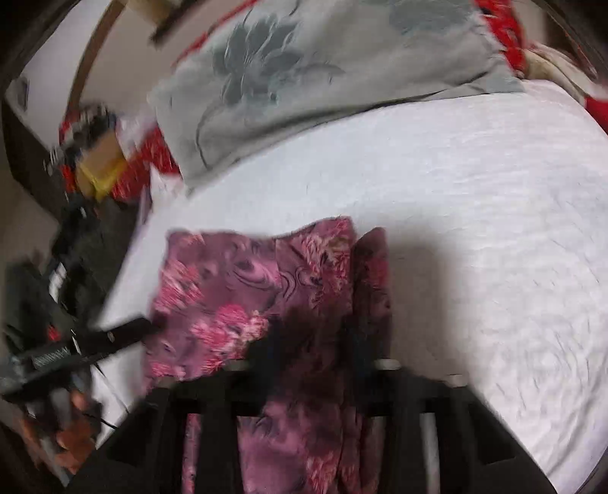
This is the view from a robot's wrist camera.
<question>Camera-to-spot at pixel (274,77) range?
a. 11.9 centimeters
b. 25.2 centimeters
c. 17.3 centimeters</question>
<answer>b. 25.2 centimeters</answer>
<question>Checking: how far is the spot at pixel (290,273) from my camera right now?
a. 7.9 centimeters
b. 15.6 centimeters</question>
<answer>b. 15.6 centimeters</answer>
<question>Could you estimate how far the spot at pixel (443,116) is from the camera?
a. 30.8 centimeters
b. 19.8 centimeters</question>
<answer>b. 19.8 centimeters</answer>
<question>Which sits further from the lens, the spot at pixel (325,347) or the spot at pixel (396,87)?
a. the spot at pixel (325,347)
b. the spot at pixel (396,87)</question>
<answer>b. the spot at pixel (396,87)</answer>
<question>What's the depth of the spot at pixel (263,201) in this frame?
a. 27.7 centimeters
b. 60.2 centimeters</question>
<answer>a. 27.7 centimeters</answer>
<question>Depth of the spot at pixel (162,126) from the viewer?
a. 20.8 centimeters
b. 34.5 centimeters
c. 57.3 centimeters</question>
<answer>b. 34.5 centimeters</answer>
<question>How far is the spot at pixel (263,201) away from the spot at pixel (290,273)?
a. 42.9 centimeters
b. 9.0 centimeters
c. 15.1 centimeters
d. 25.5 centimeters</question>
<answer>c. 15.1 centimeters</answer>
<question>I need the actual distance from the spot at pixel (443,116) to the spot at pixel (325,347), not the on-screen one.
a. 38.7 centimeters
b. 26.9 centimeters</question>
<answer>b. 26.9 centimeters</answer>
